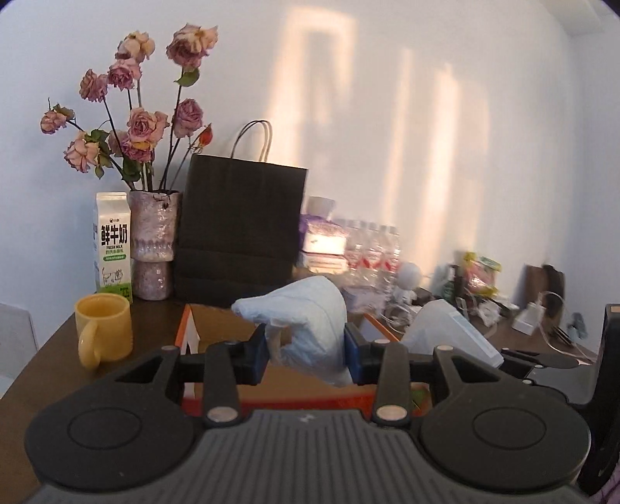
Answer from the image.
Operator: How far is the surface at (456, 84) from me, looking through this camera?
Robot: From the viewpoint of this photo, the surface at (456, 84) is 75.4 centimetres away.
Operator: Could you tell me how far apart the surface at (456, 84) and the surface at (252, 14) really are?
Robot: Taking depth into account, the surface at (456, 84) and the surface at (252, 14) are 68.2 centimetres apart.
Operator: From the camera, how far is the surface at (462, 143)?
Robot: The surface at (462, 143) appears at a camera distance of 80.9 centimetres.
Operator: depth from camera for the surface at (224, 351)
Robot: Relative to the camera, the surface at (224, 351) sits at a depth of 9.2 centimetres.
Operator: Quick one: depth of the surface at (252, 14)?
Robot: The surface at (252, 14) lies at roughly 56.4 centimetres from the camera.
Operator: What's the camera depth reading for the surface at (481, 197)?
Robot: Relative to the camera, the surface at (481, 197) sits at a depth of 87.9 centimetres.
